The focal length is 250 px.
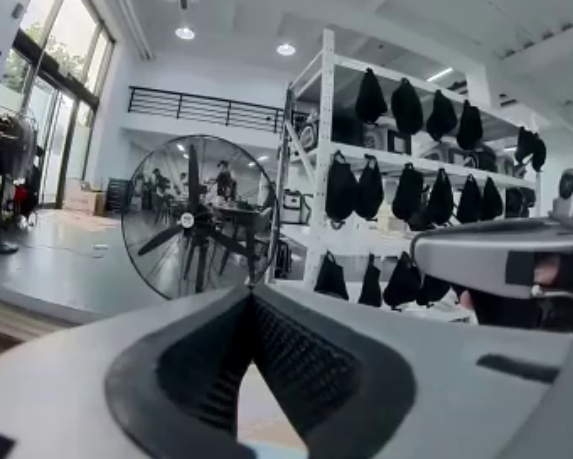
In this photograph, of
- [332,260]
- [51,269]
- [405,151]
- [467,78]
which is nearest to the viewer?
[332,260]

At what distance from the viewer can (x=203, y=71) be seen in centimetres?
567.3

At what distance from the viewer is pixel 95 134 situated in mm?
4574

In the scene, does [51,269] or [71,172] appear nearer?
[51,269]

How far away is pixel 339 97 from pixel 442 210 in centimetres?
80.5

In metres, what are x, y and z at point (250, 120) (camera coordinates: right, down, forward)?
(-0.941, -2.916, 6.381)

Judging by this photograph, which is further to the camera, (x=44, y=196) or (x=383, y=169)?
(x=44, y=196)

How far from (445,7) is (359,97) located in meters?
1.727

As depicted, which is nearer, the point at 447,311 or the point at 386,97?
the point at 386,97

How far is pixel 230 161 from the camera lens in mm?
1096

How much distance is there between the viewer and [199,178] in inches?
43.37

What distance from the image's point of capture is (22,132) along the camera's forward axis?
204.8 centimetres

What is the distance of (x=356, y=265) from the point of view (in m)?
1.191

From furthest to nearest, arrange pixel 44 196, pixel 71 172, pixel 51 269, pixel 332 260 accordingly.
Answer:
pixel 71 172
pixel 44 196
pixel 51 269
pixel 332 260

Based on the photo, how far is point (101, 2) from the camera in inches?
112.19

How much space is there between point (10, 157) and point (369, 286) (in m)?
3.738

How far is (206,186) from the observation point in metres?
1.113

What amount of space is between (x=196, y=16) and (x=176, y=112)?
101.69 inches

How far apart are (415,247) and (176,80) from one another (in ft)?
23.848

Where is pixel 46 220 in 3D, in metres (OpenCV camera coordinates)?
(-3.785, 0.093, 3.075)

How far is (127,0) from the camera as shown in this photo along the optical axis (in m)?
3.063

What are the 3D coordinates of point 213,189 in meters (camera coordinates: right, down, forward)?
(-0.333, -0.174, 1.121)

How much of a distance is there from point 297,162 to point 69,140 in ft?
16.670
